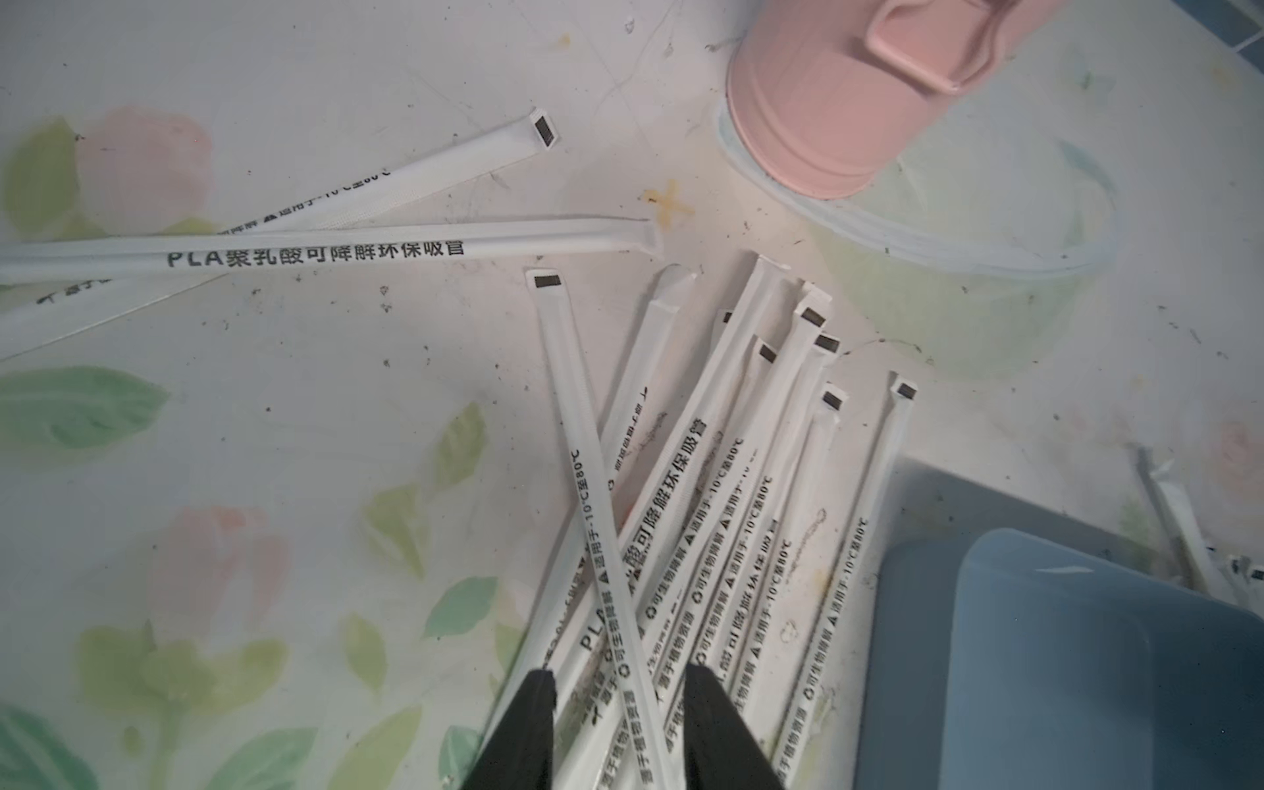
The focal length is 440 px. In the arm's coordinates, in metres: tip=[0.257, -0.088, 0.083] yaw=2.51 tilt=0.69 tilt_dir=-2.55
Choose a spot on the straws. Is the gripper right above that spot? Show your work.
Straws: at (587, 492)
Going straight down, the gripper lands at: (563, 601)
Offset right in the image ≈ 0.009 m
Offset up in the image ≈ 0.039 m
Image right, in the arm's axes = (cos(yaw), sin(yaw)) = (cos(2.51), sin(2.51)) = (-0.807, 0.590)
Image up, in the arm's axes = (-sin(yaw), cos(yaw)) = (-0.590, -0.807)
Move = offset right × image right + offset up × image up = 0.009 × (-0.807, 0.590) + 0.039 × (-0.590, -0.807) = (-0.030, -0.026) m
Goal = tip + move = (0.257, -0.088) + (-0.030, -0.026) = (0.227, -0.114) m
Length of the move = √((-0.030)² + (-0.026)²) = 0.040 m
Lined up (within 0.02 m)? 0.040 ≥ 0.02, so no
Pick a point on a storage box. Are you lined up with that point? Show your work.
Storage box: at (1060, 684)
Going straight down, the gripper lands at: (563, 601)
Offset right in the image ≈ 0.246 m
Offset up in the image ≈ -0.048 m
Image right, in the arm's axes = (cos(yaw), sin(yaw)) = (cos(2.51), sin(2.51)) = (-0.807, 0.590)
Image up, in the arm's axes = (-sin(yaw), cos(yaw)) = (-0.590, -0.807)
Move = offset right × image right + offset up × image up = 0.246 × (-0.807, 0.590) + (-0.048) × (-0.590, -0.807) = (-0.170, 0.184) m
Goal = tip + move = (0.257, -0.088) + (-0.170, 0.184) = (0.087, 0.096) m
Length of the move = √((-0.170)² + 0.184²) = 0.251 m
Lined up (within 0.02 m)? 0.251 ≥ 0.02, so no
